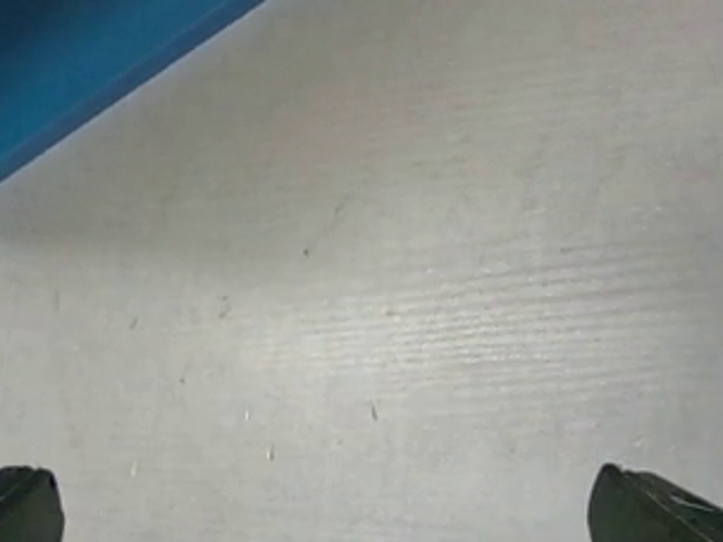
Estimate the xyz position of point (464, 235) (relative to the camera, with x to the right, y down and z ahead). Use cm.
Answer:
(3.2, -1.1, 29.9)

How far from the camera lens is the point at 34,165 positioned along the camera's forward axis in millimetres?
361

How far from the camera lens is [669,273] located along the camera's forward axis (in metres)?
0.276

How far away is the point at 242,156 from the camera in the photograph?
0.330 meters

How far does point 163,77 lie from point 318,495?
0.527 feet

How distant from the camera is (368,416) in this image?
0.300m

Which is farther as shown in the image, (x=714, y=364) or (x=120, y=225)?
(x=120, y=225)

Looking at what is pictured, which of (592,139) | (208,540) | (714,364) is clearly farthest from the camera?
(208,540)

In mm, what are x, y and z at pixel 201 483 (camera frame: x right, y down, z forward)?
(-55, 73, 318)

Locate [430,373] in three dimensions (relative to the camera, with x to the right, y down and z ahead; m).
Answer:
(0.022, 0.033, 0.296)

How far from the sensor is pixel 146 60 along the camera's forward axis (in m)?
0.340

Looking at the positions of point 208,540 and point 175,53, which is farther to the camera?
point 175,53

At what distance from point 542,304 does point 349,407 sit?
0.070m

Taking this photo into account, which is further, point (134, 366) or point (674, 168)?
point (134, 366)

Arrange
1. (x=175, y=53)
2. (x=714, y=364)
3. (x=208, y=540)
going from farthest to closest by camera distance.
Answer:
(x=175, y=53) → (x=208, y=540) → (x=714, y=364)

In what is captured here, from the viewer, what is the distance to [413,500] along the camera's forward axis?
0.291 m

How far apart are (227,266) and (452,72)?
0.324 ft

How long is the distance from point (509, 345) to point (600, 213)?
0.156 feet

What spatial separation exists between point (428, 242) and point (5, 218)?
171mm

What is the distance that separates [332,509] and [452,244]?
0.093 metres

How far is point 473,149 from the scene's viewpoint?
30.2 centimetres

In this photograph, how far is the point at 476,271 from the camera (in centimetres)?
29.6

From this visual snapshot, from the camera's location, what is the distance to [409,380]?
29.8 centimetres
